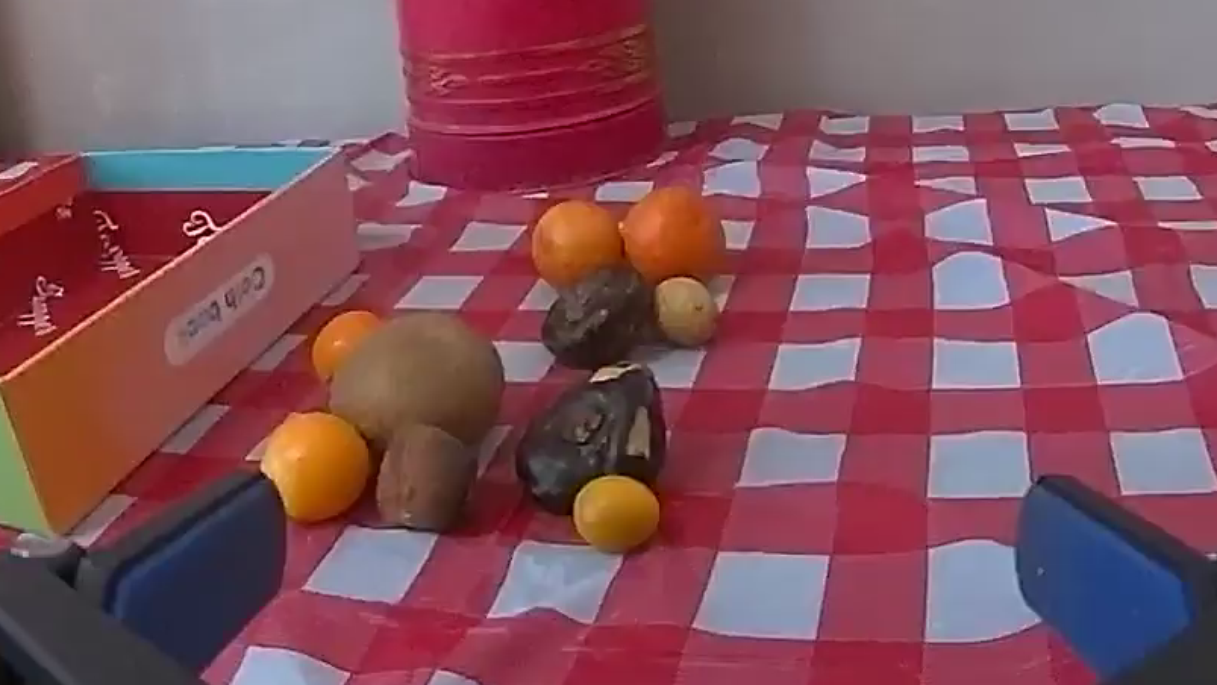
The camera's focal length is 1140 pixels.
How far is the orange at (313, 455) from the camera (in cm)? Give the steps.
Real span ≈ 3.0 cm
Opposite edges: (291, 415), (345, 512)
Span in pixels = sqrt((345 - 291)^2 + (512 - 415)^2) = 111 px
Distance = focal length * real span / span in pixels = 1140 * 3.0 / 111 = 30.8 cm
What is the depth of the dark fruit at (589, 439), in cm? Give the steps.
Real span ≈ 4.2 cm
Opposite edges: (516, 467), (662, 413)
Span in pixels = sqrt((662 - 516)^2 + (467 - 413)^2) = 156 px
Distance = focal length * real span / span in pixels = 1140 * 4.2 / 156 = 30.7 cm
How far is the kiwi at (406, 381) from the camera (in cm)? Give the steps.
Real span ≈ 5.0 cm
Opposite edges: (331, 385), (504, 376)
Span in pixels = sqrt((504 - 331)^2 + (385 - 376)^2) = 173 px
Distance = focal length * real span / span in pixels = 1140 * 5.0 / 173 = 32.9 cm
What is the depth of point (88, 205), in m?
0.501
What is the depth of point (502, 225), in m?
0.513
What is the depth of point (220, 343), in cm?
37.3
